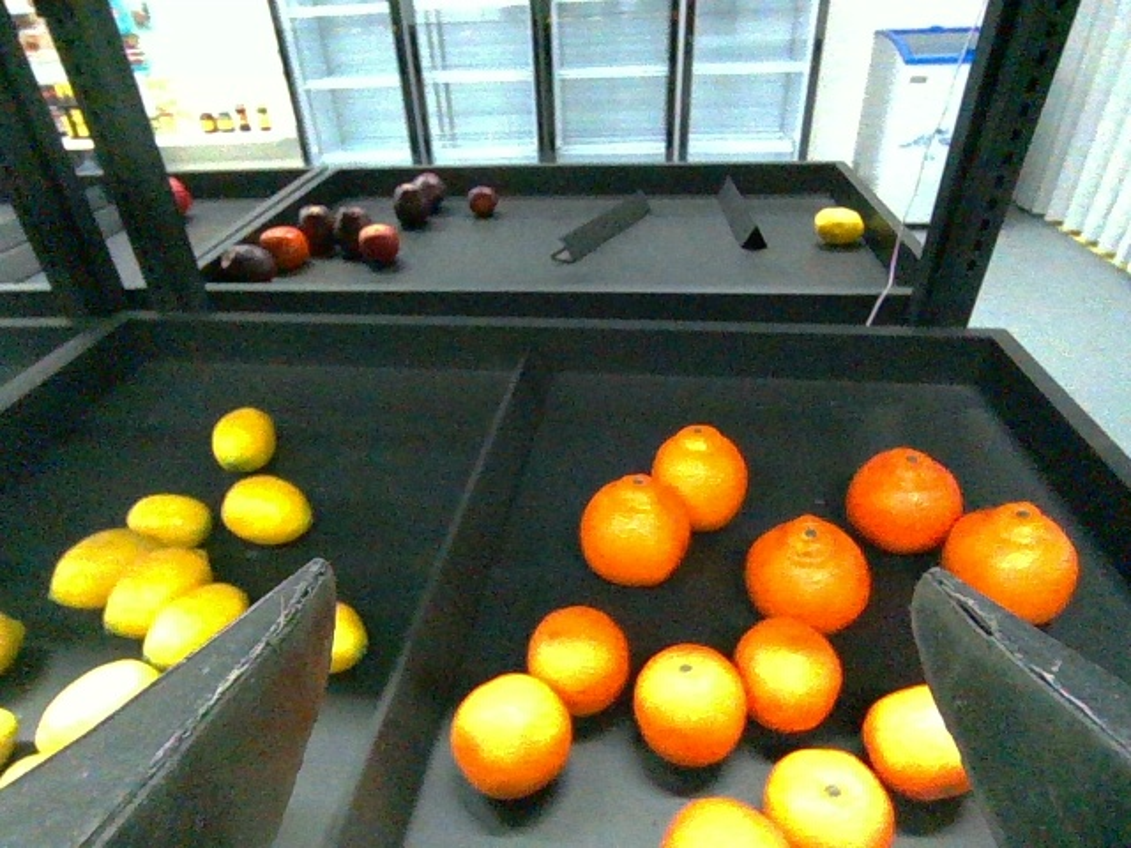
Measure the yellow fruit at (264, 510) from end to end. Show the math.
Physical span: about 8.3 cm
Edges: (221, 510), (310, 510)
Span in the image = 310 - 221 = 89 px
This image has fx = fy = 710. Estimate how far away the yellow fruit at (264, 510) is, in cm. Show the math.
Distance = focal length * physical span / span in the image = 710 * 8.3 / 89 = 66.2 cm
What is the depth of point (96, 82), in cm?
89.9
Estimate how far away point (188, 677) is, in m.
0.073
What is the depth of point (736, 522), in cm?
70.6
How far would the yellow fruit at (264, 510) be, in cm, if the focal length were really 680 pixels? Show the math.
Distance = focal length * physical span / span in the image = 680 * 8.3 / 89 = 63.4 cm
